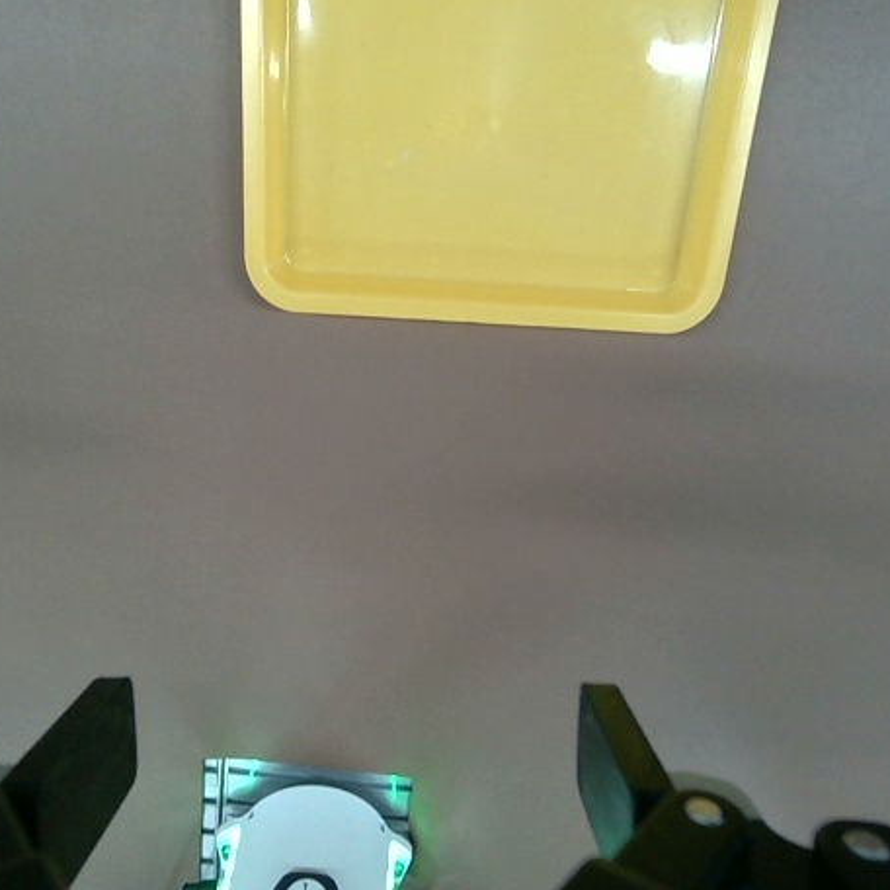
Query: fingertips to the yellow tray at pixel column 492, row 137, forward component along the tool axis only?
Result: 0.381 meters.
Query: The yellow tray — how much sideways and how much up or down to line up?
Result: Slide 0.069 meters to the right and 0.214 meters up.
